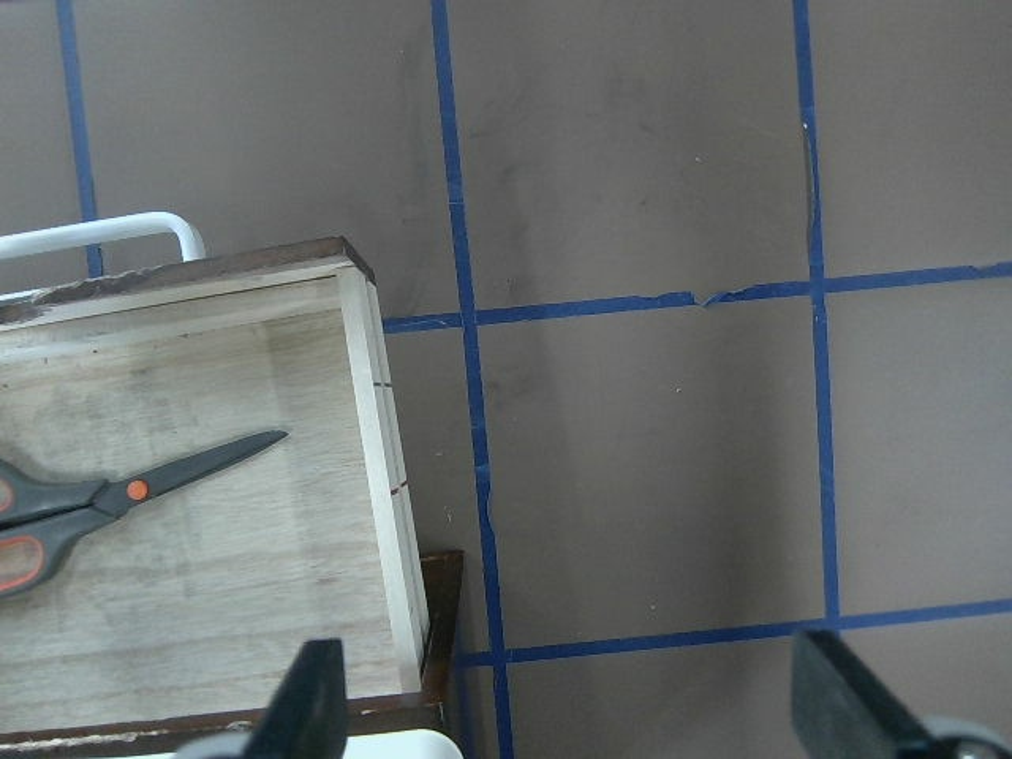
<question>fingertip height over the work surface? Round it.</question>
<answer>around 34 centimeters</answer>
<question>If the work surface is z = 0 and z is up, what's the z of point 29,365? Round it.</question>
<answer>around 11 centimeters</answer>
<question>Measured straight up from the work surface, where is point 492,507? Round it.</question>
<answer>around 0 centimeters</answer>
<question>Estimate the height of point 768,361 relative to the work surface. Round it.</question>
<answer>around 0 centimeters</answer>
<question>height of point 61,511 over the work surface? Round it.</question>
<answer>around 12 centimeters</answer>
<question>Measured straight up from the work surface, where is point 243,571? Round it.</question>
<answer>around 12 centimeters</answer>
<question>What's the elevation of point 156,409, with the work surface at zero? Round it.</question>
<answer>around 11 centimeters</answer>
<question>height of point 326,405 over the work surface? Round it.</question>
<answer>around 11 centimeters</answer>
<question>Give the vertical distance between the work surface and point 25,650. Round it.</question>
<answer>around 12 centimeters</answer>
